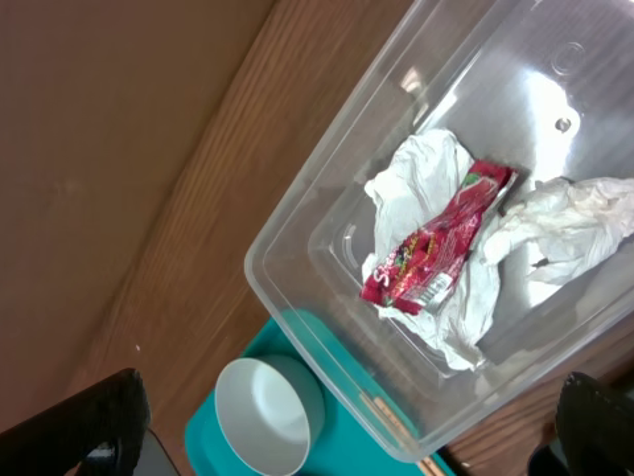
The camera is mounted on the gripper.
Work out how far pixel (x=540, y=291) is from the camera's viewpoint.
approximately 30.1 centimetres

Work out how far the red wrapper near (x=440, y=238) is from the camera's viewpoint.
approximately 30.0 centimetres

Work out how far pixel (x=429, y=167) is from the camera's viewpoint.
approximately 32.9 centimetres

Work out how far pixel (x=148, y=94) is from the camera's viewpoint.
approximately 40.6 centimetres

Work out how far pixel (x=278, y=426) is from the camera's viewpoint.
approximately 47.4 centimetres

Work out how far pixel (x=358, y=385) is from the camera's viewpoint.
approximately 37.3 centimetres

Looking at this photo, what's the depth of pixel (x=85, y=415)?
approximately 7.8 centimetres

